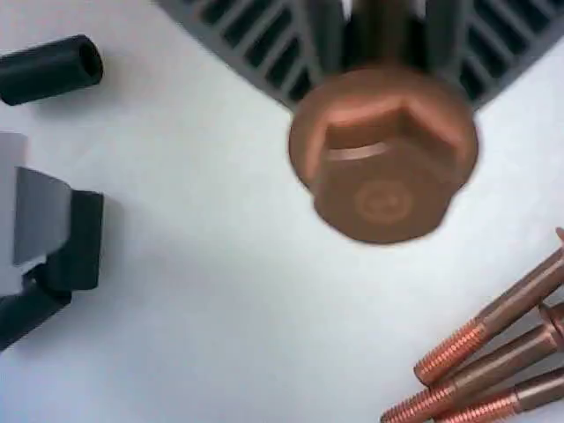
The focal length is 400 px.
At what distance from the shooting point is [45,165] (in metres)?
0.263

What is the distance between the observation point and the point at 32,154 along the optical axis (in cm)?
26.1

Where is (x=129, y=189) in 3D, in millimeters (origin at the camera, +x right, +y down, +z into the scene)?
(-97, -11, 271)

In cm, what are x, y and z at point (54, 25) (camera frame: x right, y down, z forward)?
(-14.0, -11.7, 25.8)

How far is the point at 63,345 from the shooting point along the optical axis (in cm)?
26.7

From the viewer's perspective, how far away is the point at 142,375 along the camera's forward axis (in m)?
0.274

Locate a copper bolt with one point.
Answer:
[383, 153]

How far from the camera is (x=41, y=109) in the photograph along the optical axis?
261mm

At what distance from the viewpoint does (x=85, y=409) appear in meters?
0.267

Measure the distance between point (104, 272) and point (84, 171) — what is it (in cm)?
6.9

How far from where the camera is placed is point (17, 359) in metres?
0.261

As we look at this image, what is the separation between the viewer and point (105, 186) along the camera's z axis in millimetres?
269
